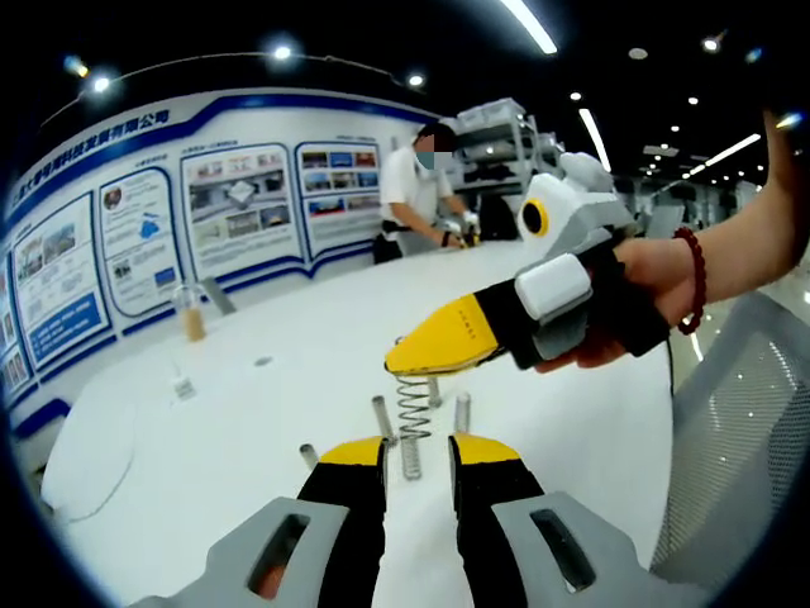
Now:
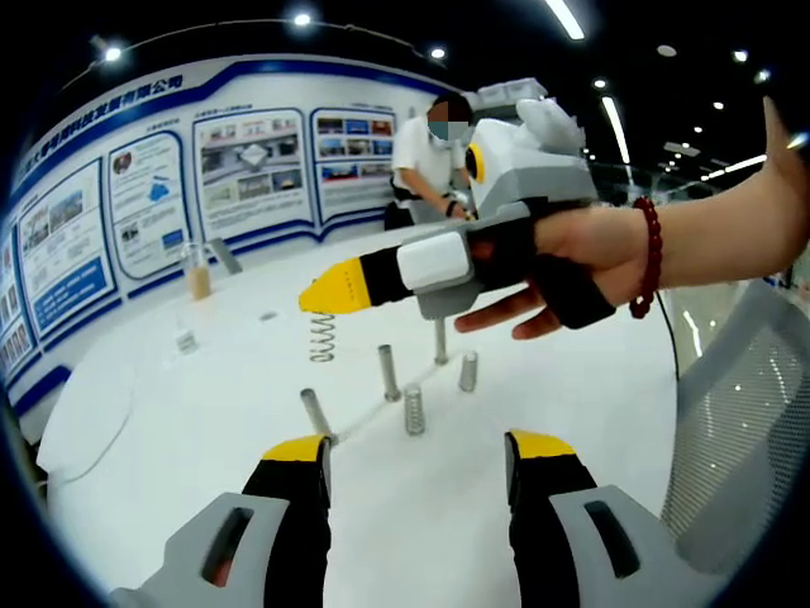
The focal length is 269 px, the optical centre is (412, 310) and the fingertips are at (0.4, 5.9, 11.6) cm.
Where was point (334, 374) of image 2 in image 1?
[332, 424]
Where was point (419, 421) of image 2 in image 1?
[415, 466]
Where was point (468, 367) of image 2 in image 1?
[462, 408]
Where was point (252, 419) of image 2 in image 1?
[254, 470]
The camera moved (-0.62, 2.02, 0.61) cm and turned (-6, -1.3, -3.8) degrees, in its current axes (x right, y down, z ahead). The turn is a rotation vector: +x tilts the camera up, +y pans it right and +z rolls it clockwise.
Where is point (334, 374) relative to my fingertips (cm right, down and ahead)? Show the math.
In image 1: (332, 424)
Lens distortion: too large to triangulate
Depth by eye ≈ 29.2 cm
Right of the camera ≈ -8.8 cm
Down from the camera ≈ 7.3 cm
Offset = (right, down, depth) - fingertips = (-8.8, 7.3, 29.2) - (0.4, 5.9, 11.6) = (-9.2, 1.4, 17.6) cm
Between the fingers? no
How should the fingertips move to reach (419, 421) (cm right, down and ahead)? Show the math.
In image 1: (415, 466)
Lens distortion: too large to triangulate
Depth by eye ≈ 21.5 cm
Right of the camera ≈ 0.6 cm
Down from the camera ≈ 9.4 cm
Offset = (right, down, depth) - fingertips = (0.6, 9.4, 21.5) - (0.4, 5.9, 11.6) = (0.2, 3.5, 9.9) cm
Between the fingers? no
